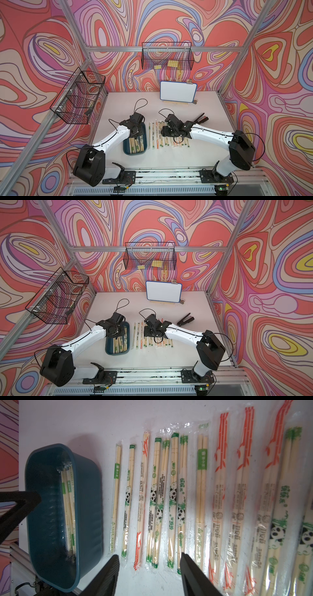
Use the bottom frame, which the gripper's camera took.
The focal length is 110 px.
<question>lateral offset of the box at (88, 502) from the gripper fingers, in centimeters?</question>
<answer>Left 11.7 centimeters.</answer>
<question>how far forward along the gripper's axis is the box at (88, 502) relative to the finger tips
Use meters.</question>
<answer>0.111 meters.</answer>
